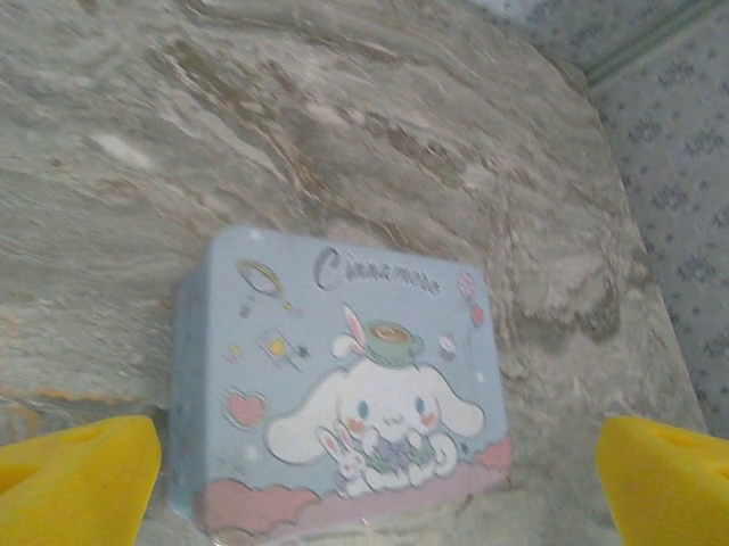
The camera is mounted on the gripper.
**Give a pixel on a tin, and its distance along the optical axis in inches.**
(342, 387), 8.1 inches

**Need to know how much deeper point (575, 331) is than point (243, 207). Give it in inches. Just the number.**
7.3

